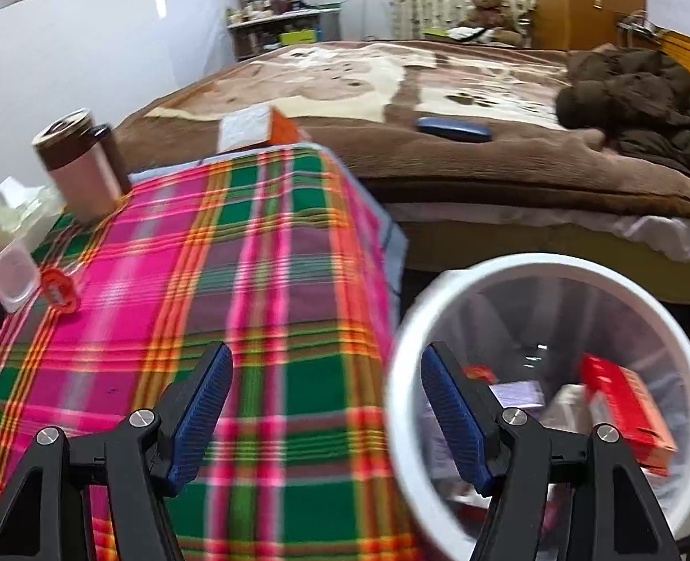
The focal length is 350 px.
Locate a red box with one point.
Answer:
[628,404]

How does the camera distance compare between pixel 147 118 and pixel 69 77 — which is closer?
pixel 147 118

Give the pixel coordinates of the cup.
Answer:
[12, 275]

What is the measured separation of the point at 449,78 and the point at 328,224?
35.78 inches

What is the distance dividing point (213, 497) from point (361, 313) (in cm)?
14.7

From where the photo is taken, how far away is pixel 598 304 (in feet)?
0.769

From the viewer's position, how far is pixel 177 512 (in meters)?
0.136

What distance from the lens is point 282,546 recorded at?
0.412ft

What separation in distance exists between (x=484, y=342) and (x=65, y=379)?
33.5 centimetres

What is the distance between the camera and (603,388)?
0.183m

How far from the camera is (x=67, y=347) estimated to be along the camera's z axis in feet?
0.707

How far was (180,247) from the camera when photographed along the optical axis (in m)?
0.293

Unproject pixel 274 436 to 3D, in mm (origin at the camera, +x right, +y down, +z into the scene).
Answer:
(-37, 84, 171)

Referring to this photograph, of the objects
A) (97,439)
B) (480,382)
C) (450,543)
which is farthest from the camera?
(450,543)

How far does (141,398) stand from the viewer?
187 mm

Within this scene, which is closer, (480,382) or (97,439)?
(97,439)

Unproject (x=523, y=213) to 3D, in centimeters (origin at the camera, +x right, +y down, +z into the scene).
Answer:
(27.8, -9.9, 48.4)

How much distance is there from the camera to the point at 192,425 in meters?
0.076

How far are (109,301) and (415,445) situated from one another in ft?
0.857

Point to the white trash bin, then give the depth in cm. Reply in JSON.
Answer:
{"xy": [404, 395], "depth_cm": 17.9}
